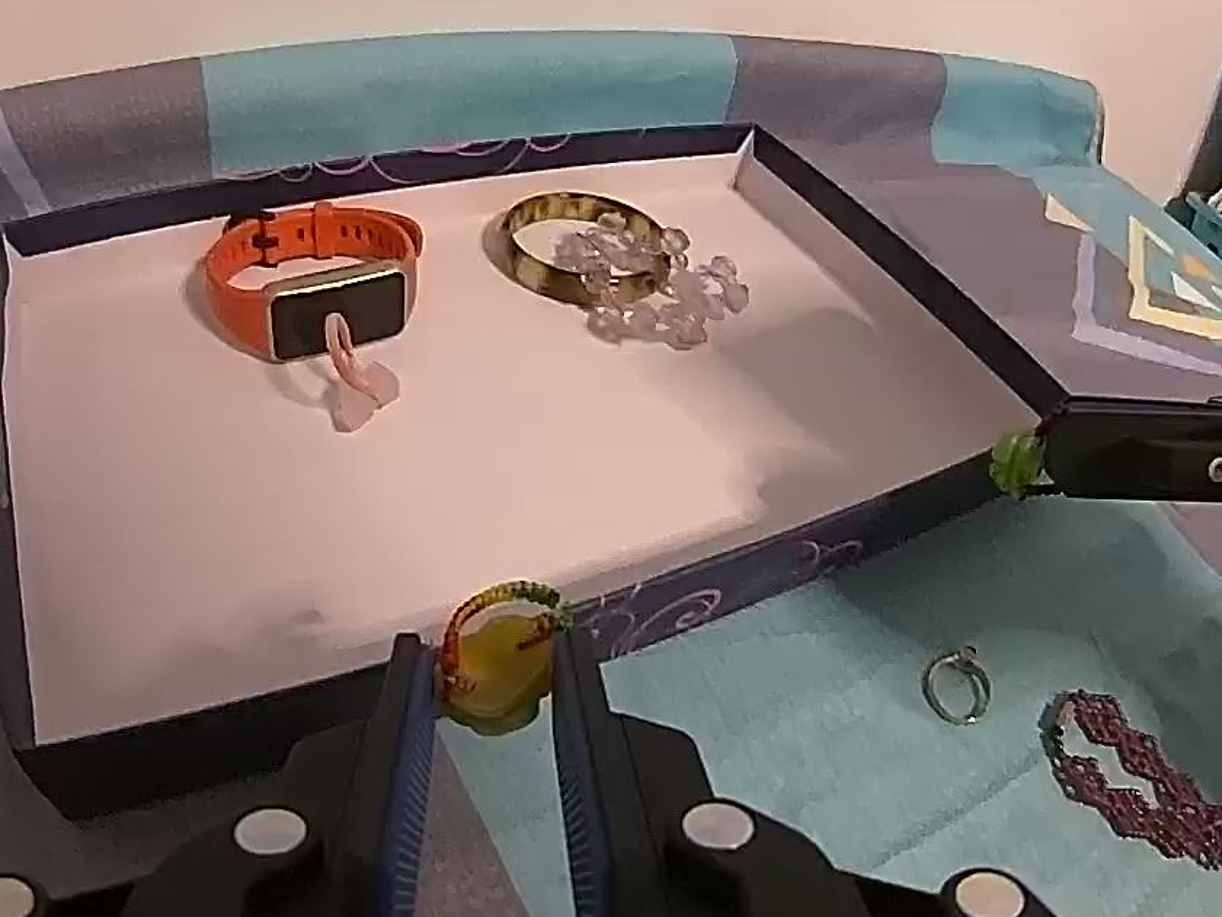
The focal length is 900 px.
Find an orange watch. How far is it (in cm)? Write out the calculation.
Pixel: (280, 316)
Endpoints: (209, 298), (415, 262)
Size in the image = √((415 - 209)² + (298 - 262)²) = 209 px
Physical size ≈ 6.1 cm
Depth = focal length · physical size / size in the image = 900 · 6.1 / 209 = 26.3 cm
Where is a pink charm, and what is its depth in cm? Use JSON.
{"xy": [361, 389], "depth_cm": 23.6}
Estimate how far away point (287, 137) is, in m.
0.343
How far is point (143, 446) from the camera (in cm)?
22.8
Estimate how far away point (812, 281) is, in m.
0.322
